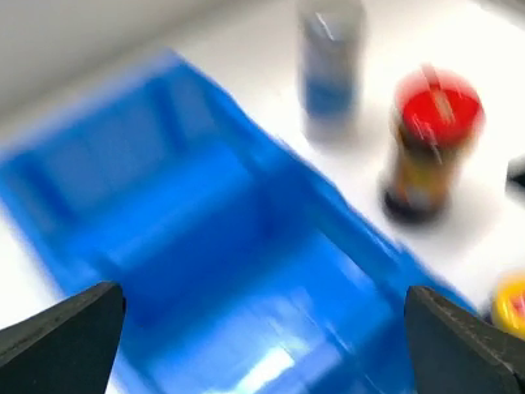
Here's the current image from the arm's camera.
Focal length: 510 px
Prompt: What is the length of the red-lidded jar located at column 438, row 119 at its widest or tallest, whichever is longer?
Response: Roughly 5.2 in at its longest.

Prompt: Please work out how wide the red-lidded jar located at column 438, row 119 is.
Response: Roughly 2.2 in.

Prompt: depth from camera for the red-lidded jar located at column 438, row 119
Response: Around 15.5 in.

